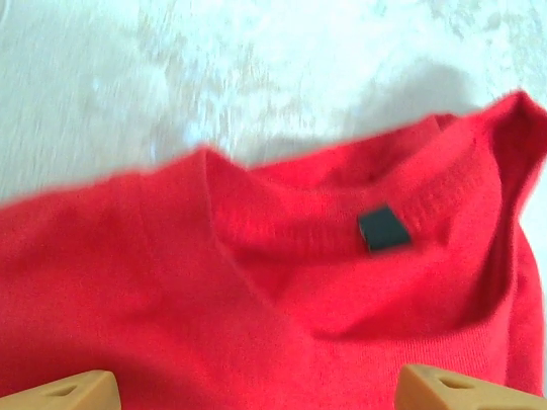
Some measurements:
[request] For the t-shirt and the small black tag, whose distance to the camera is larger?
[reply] the small black tag
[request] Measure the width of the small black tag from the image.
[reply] 1.4 cm
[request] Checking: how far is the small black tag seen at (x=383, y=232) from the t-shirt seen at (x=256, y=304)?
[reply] 5.5 cm
